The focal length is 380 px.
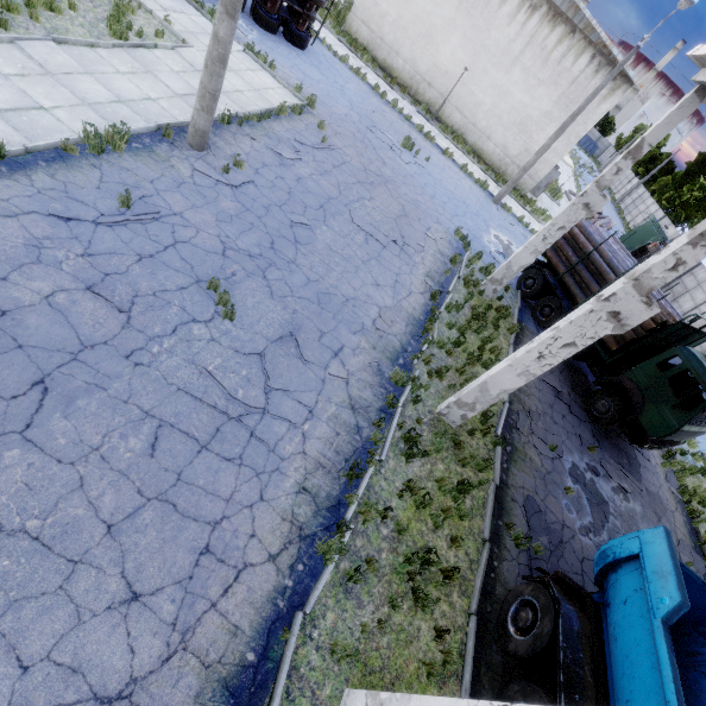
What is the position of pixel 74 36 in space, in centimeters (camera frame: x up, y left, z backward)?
(832, 732, -1044)

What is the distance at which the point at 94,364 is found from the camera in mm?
5977

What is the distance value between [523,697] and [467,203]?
19.6m

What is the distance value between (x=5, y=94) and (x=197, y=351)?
682cm

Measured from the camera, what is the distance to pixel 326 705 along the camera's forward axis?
498 cm

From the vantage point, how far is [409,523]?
23.7 feet

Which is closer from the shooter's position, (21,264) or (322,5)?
(21,264)

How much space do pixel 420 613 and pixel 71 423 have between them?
6.19m

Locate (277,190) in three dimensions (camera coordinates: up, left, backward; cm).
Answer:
(473, 219, -1132)

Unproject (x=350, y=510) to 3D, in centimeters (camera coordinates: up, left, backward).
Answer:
(-276, 4, -659)

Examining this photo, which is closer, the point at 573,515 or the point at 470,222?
the point at 573,515

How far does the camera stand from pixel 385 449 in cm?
775

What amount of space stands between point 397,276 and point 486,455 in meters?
6.03

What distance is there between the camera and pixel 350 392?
27.3ft

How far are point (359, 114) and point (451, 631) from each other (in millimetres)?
20560

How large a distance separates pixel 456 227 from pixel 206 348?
12.9m

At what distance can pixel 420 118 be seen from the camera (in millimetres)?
24430

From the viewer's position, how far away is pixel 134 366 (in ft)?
20.6

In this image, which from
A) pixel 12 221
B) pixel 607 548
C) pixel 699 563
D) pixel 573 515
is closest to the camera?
pixel 607 548

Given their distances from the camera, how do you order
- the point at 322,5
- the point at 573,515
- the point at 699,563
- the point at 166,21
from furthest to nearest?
the point at 322,5, the point at 166,21, the point at 699,563, the point at 573,515

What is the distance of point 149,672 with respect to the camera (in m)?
4.34

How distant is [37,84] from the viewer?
8737 mm

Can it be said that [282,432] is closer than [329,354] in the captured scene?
Yes
